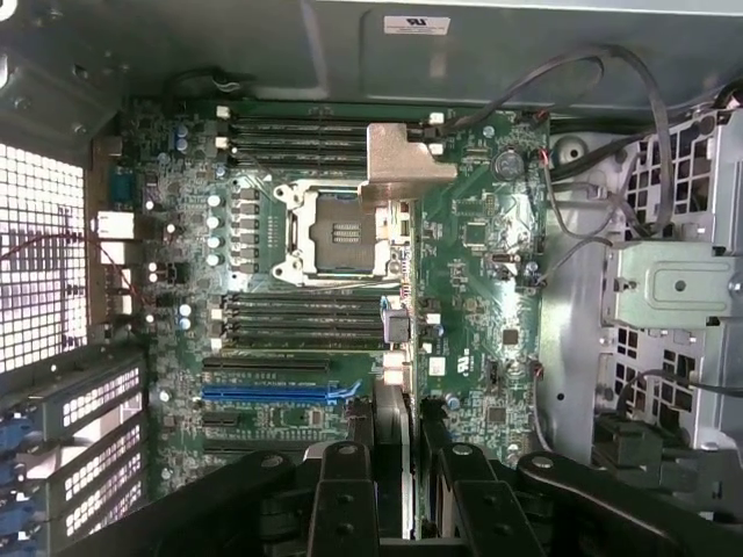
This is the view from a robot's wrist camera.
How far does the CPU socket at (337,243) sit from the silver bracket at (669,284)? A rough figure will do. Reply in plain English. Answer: Straight line: 8 in.
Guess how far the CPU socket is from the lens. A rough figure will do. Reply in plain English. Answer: About 13 in.
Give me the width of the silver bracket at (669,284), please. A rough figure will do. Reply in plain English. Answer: 2 in
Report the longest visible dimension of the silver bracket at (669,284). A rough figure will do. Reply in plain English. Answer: Best guess, 3 in.
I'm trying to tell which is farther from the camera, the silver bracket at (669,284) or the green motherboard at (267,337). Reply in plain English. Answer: The more distant is the green motherboard.
